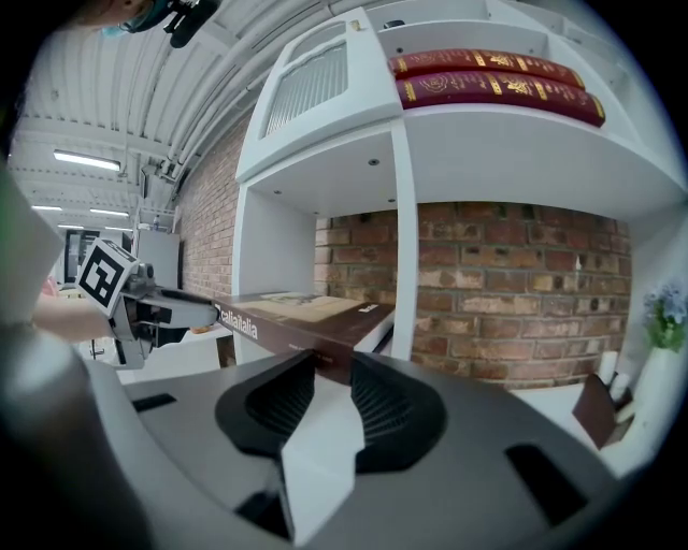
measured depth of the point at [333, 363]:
104 mm.
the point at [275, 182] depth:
245 mm.
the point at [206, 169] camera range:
1292 mm.
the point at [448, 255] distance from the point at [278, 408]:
442 mm.
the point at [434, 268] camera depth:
375 mm.
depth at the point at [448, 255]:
358 mm.
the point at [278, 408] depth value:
65 mm.
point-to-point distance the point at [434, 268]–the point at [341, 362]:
376 mm.
